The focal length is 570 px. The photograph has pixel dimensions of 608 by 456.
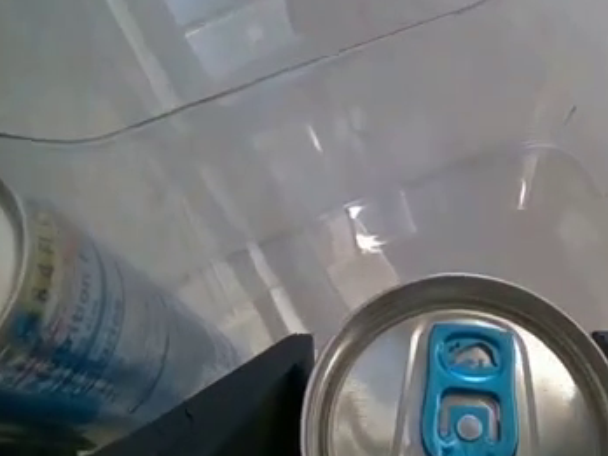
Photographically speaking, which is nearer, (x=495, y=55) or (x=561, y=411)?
(x=561, y=411)

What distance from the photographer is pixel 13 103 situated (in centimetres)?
31.3

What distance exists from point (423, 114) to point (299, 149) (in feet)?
0.200

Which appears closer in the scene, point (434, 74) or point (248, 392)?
point (248, 392)

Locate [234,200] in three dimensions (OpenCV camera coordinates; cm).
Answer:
(-3.0, -1.2, 26.9)

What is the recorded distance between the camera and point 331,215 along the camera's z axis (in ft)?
0.840

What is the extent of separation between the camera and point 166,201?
10.82 inches

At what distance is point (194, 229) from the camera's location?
266mm

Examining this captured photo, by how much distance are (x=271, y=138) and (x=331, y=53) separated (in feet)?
0.181

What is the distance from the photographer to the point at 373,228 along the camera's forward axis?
250 mm

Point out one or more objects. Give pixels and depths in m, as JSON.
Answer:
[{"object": "silver blue-tabbed soda can", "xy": [467, 425], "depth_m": 0.080}]

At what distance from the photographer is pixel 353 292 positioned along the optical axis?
240 millimetres

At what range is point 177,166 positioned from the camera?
281mm

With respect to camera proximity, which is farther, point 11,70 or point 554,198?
point 11,70

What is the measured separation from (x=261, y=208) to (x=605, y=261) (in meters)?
0.154

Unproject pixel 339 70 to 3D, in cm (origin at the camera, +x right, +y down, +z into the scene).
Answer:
(1.9, -7.7, 28.5)

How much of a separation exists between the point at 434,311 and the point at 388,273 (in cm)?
15.0

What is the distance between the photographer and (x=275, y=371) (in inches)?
3.45
